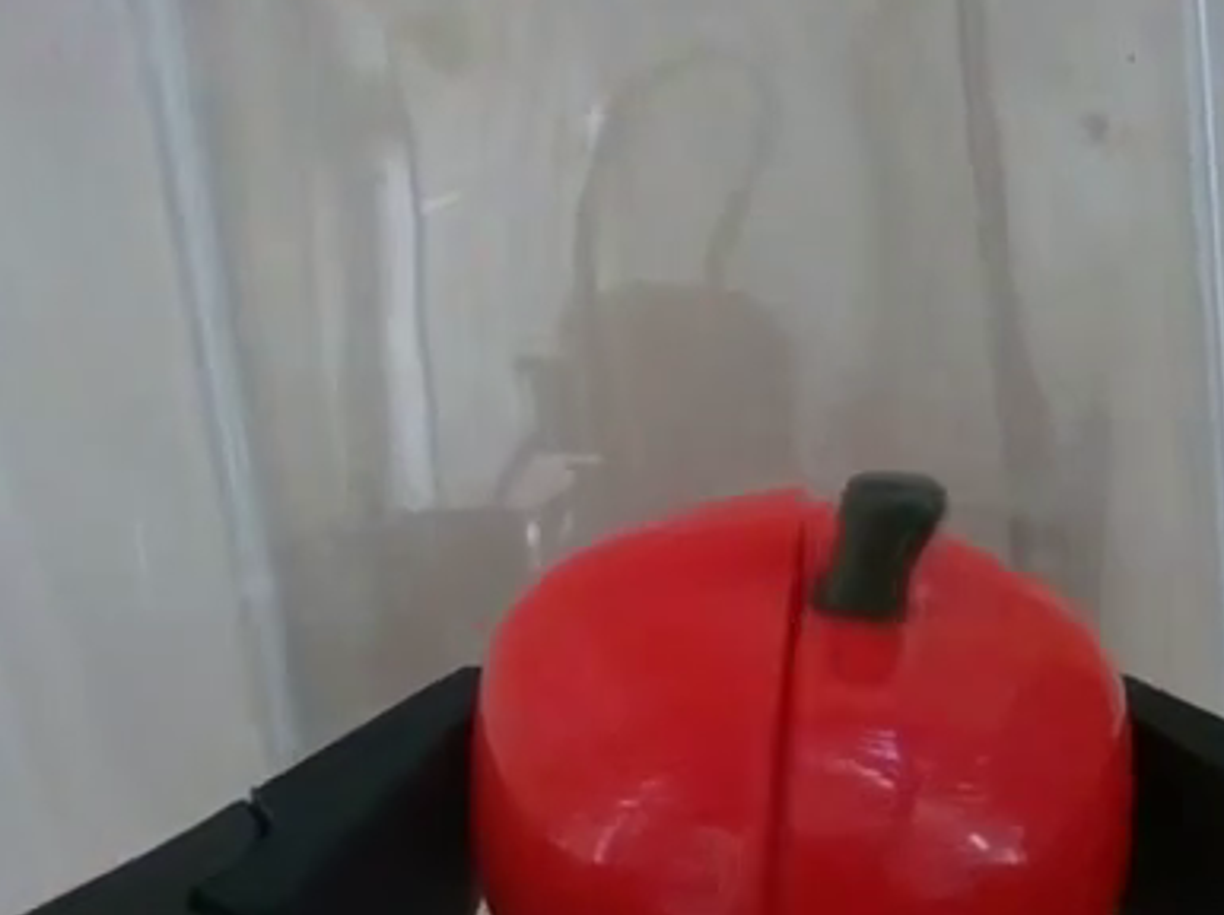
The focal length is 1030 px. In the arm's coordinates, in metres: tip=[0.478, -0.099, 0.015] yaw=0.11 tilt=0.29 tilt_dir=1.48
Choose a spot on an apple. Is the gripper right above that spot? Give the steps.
Apple: at (796, 795)
Going straight down, the gripper lands at: (796, 722)
Offset right in the image ≈ -0.005 m
Offset up in the image ≈ 0.004 m
Image right, in the arm's axes = (cos(yaw), sin(yaw)) = (cos(0.11), sin(0.11)) = (0.994, 0.110)
Image up, in the arm's axes = (-sin(yaw), cos(yaw)) = (-0.110, 0.994)
Move = offset right · image right + offset up · image up = -0.005 · (0.994, 0.110) + 0.004 · (-0.110, 0.994) = (-0.005, 0.003) m
Target = tip + move = (0.478, -0.099) + (-0.005, 0.003) = (0.473, -0.096) m
Length of the move = √((-0.005)² + 0.003²) = 0.006 m
Lined up (within 0.02 m)? 0.006 < 0.02, so yes
